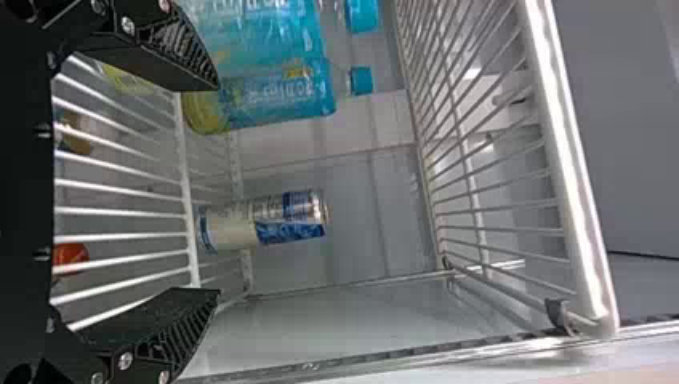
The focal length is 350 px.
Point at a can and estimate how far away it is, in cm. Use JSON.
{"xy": [276, 220], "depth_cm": 34.4}
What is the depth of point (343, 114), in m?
0.52
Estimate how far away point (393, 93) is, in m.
0.52
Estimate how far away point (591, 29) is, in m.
0.40
